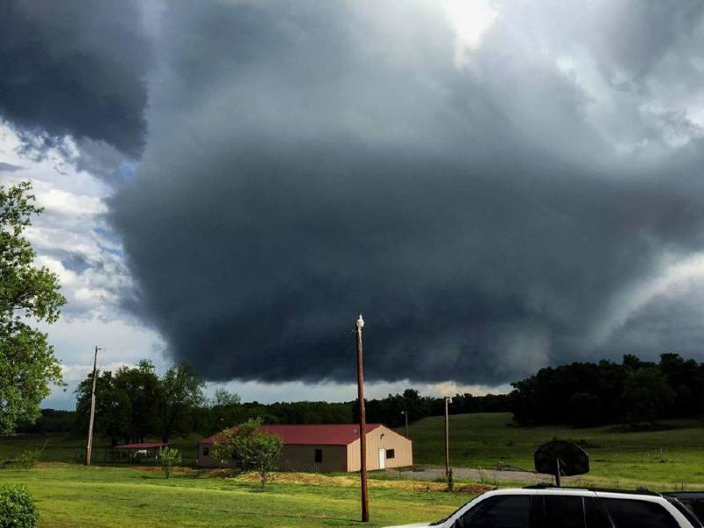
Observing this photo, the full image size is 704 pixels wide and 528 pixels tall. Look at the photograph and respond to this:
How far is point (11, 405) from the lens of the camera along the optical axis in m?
21.3

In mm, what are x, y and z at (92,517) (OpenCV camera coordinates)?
(-10091, 9851, 23109)

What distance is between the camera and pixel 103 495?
3566 centimetres

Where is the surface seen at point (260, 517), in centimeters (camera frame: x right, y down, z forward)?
(-382, 1055, 2466)

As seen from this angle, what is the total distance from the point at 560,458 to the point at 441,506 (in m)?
19.5

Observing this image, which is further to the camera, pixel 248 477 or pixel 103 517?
pixel 248 477

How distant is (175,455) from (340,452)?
20.1m

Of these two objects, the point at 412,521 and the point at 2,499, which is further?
the point at 412,521

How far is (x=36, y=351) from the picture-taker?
22141 millimetres

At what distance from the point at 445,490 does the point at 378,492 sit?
498cm

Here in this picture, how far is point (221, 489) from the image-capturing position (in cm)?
4622

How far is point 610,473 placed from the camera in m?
61.2

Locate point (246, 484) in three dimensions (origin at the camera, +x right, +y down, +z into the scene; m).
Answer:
(-9.71, 20.36, 54.81)

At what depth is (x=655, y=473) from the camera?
6181cm

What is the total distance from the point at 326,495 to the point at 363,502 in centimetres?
1847

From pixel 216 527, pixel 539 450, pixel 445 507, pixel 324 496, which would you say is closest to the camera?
pixel 539 450

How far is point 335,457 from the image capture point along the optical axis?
241 feet

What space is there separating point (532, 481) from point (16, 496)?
43.7 metres

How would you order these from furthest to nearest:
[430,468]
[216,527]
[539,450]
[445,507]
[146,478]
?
[430,468]
[146,478]
[445,507]
[216,527]
[539,450]

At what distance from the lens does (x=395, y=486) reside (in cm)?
4944

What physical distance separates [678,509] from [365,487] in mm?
18793

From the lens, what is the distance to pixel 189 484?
51844 millimetres
